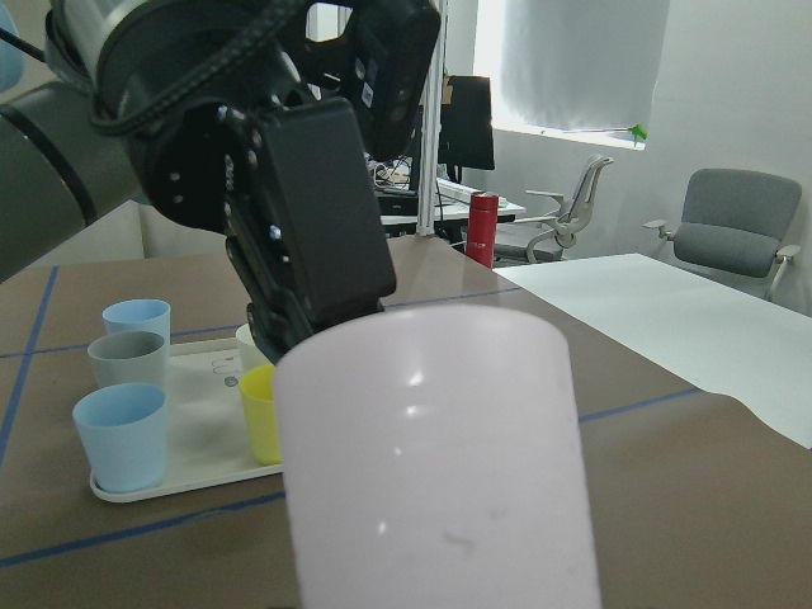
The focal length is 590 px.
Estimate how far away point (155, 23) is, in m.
0.21
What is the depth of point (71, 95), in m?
0.33
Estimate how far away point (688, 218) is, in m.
2.71
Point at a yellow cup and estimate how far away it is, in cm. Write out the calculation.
Position in the image: (255, 383)
Endpoints: (256, 368), (263, 465)
Size in the image = sqrt((263 - 256)^2 + (465 - 368)^2) = 97 px
Physical size ≈ 9.6 cm
Distance = focal length * physical size / size in the image = 590 * 9.6 / 97 = 58.4 cm
